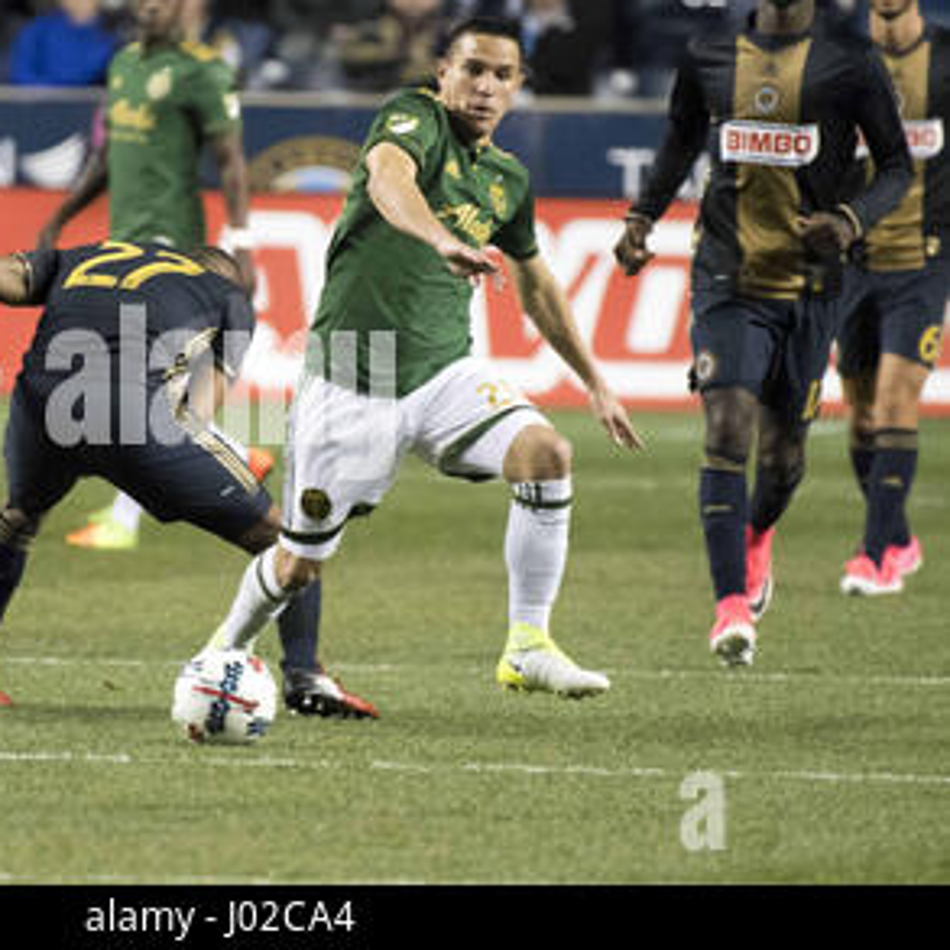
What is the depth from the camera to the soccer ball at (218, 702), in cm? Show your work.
Opposite edges: (171, 696), (279, 696)
Physical span across the view ~ 27.9 cm
Span in pixels = 279 - 171 = 108 px
Focal length ~ 5930 px
Distance = focal length * physical span / span in pixels = 5930 * 27.9 / 108 = 1531.9 cm
